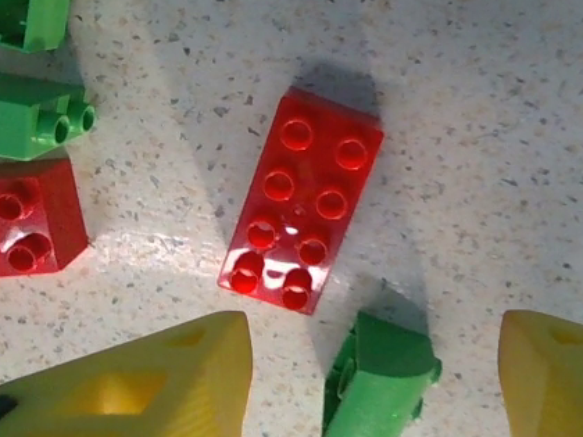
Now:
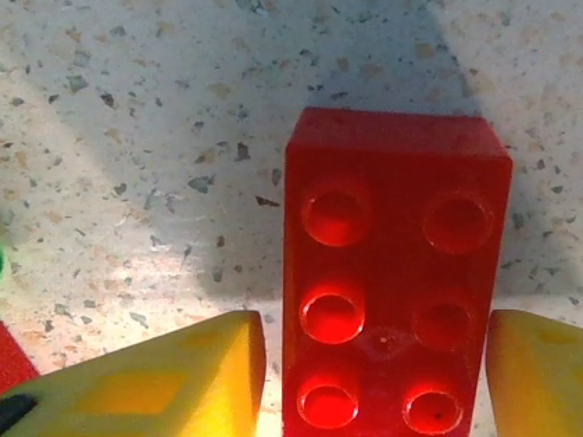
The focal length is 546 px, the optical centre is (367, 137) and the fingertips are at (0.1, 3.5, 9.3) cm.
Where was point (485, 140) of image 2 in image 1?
[375, 125]
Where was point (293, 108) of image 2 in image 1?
[284, 84]
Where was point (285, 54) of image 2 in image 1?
[288, 56]
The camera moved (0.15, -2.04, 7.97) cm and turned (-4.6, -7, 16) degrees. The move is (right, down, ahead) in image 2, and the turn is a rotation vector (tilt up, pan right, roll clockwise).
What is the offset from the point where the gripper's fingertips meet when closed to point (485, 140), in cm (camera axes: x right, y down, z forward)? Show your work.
Same point in image 1: (375, 125)
Lens distortion: small
Without the rotation = (375, 125) rotated by (4.6, 7, -16) degrees = (432, 70)
Parallax in y = 70 - 140 = -70 px
Pixels from centre = 70 - 137 = -67 px
Depth = (focal length * move down - pixels from centre * move ahead) / parallax = (546 * (-2.04) - (-67) * 7.97) / (-70) = (-1113.84 - (-533.99)) / (-70) = -579.85 / (-70) = 8.3 cm
Right of the camera = (x - centre x) * depth / focal length = (485 - 367) * 8.3 / 546 = 1.8 cm
Down from the camera = (y - centre y) * depth / focal length = (140 - 137) * 8.3 / 546 = 0.0 cm
Offset = (right, down, depth) - fingertips = (1.8, 0.0, 8.3) - (0.1, 3.5, 9.3) = (1.7, -3.5, -1.0) cm
Is that point where the fingertips would close? no
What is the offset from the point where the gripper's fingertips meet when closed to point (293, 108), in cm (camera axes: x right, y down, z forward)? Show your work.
Same point in image 1: (284, 84)
Lens distortion: small
Without the rotation = (284, 84) rotated by (4.6, 7, -16) degrees = (333, 57)
Parallax in y = 57 - 108 = -51 px
Pixels from centre = 57 - 137 = -80 px
Depth = (focal length * move down - pixels from centre * move ahead) / parallax = (546 * (-2.04) - (-80) * 7.97) / (-51) = (-1113.84 - (-637.6)) / (-51) = -476.24 / (-51) = 9.3 cm
Right of the camera = (x - centre x) * depth / focal length = (293 - 367) * 9.3 / 546 = -1.3 cm
Down from the camera = (y - centre y) * depth / focal length = (108 - 137) * 9.3 / 546 = -0.5 cm
Offset = (right, down, depth) - fingertips = (-1.3, -0.5, 9.3) - (0.1, 3.5, 9.3) = (-1.4, -4.0, 0.0) cm
Is that point where the fingertips would close? no
